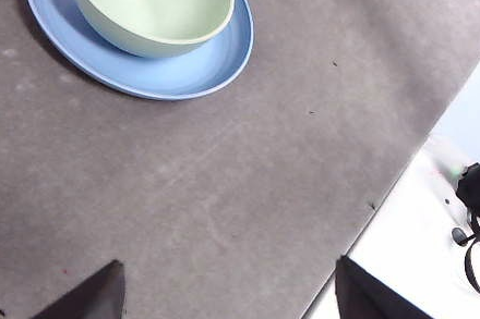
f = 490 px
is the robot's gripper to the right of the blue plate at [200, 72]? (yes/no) Yes.
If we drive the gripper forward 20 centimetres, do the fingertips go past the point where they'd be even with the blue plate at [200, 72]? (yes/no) No.
